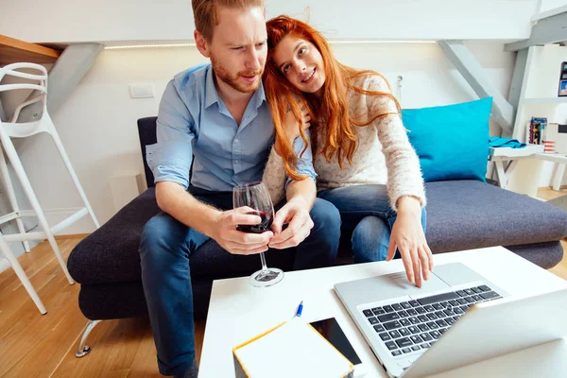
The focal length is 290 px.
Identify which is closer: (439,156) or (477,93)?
(439,156)

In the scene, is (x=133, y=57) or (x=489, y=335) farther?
(x=133, y=57)

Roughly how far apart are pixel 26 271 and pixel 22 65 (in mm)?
1086

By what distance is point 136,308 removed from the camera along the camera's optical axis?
1.04 metres

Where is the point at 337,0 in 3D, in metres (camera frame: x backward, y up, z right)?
(-1.63, 1.06, 0.30)

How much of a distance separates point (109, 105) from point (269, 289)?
170cm

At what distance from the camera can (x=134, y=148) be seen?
6.07 ft

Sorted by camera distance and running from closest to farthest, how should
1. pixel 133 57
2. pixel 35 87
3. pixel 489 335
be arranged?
pixel 489 335, pixel 35 87, pixel 133 57

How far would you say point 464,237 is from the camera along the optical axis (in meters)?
1.09

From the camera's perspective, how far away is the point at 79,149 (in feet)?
6.01

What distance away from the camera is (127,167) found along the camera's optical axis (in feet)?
6.18

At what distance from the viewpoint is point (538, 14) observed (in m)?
1.74

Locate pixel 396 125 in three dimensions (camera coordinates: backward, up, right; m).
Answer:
(-0.98, 0.21, 0.38)

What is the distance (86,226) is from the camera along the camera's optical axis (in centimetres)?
199

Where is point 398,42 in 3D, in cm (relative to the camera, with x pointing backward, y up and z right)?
(-184, 93, 73)

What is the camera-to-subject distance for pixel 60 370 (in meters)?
0.98

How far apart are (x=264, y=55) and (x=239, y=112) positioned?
0.74 feet

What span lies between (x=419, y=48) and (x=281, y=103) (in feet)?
4.67

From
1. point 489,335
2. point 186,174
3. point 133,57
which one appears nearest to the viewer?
point 489,335

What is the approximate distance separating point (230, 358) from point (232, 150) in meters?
0.71

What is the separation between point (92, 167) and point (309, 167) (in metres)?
1.57

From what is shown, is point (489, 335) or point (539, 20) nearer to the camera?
point (489, 335)

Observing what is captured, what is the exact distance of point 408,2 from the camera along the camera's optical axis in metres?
1.68
